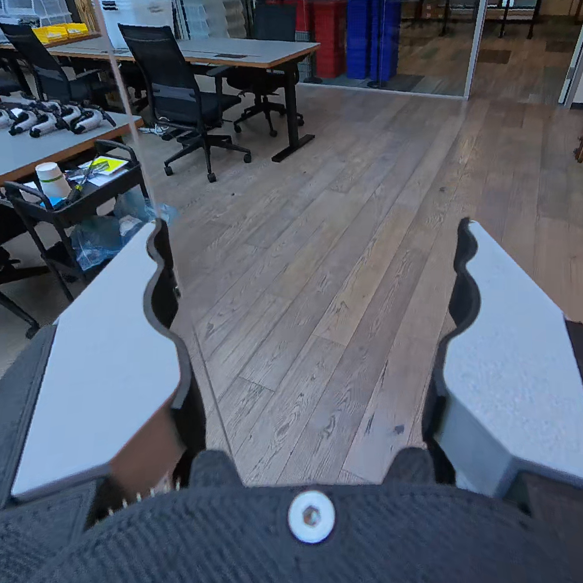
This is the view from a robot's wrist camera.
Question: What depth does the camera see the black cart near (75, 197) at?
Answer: About 1.3 m.

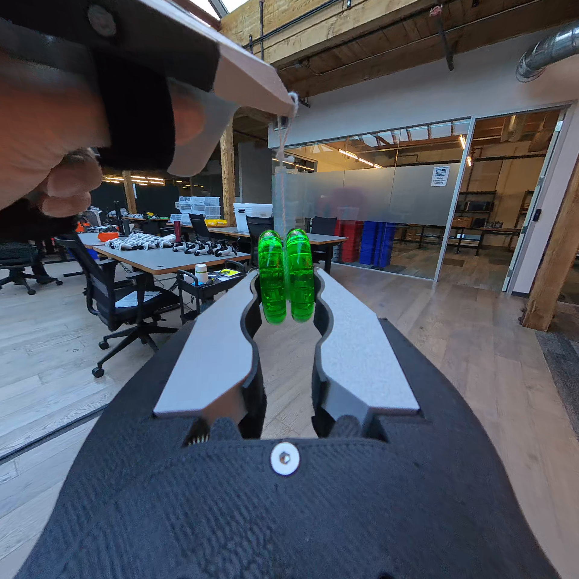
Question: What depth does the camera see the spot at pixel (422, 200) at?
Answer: About 4.0 m.

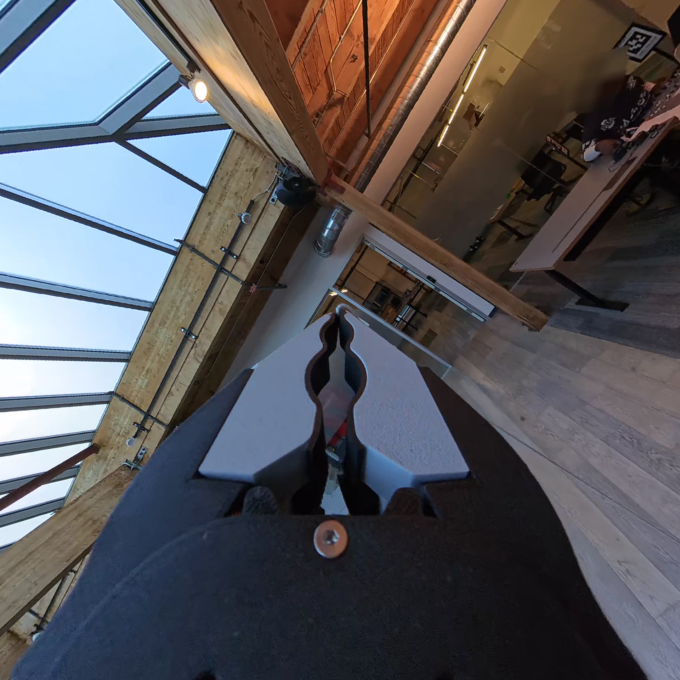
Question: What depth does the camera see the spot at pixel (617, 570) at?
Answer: About 1.4 m.

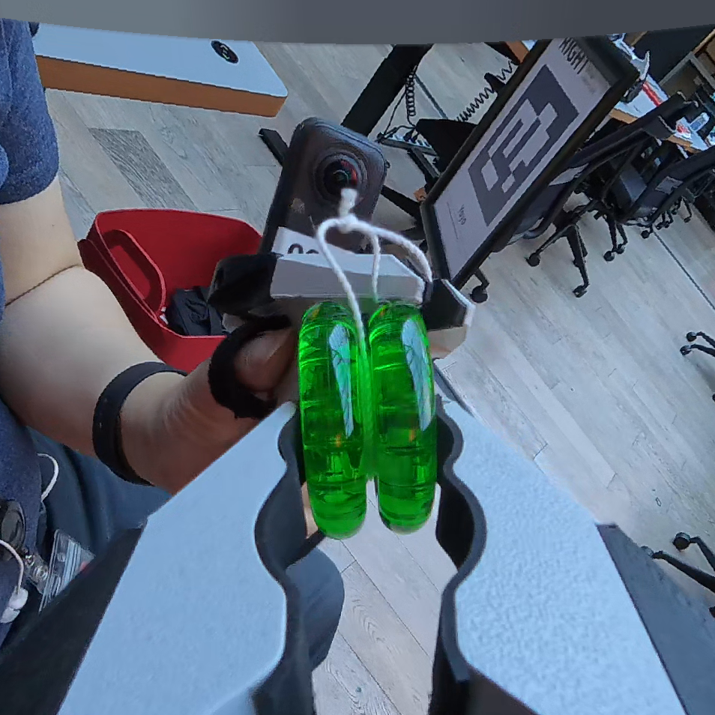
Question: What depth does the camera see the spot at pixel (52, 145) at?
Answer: About 0.4 m.

